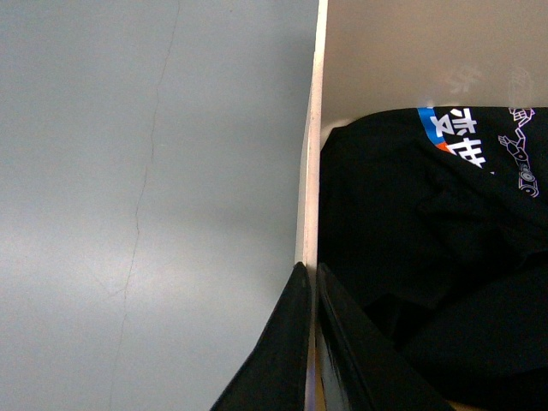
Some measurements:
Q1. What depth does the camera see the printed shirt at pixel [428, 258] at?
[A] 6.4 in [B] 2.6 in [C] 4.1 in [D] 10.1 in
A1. [D]

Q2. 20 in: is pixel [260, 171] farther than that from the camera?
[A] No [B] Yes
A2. [A]

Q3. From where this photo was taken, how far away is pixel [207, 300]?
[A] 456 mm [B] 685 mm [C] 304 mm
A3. [C]

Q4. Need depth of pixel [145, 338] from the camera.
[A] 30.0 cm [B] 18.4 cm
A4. [A]

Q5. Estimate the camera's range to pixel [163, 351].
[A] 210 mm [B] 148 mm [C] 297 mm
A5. [C]

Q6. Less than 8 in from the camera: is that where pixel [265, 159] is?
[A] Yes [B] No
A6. [B]

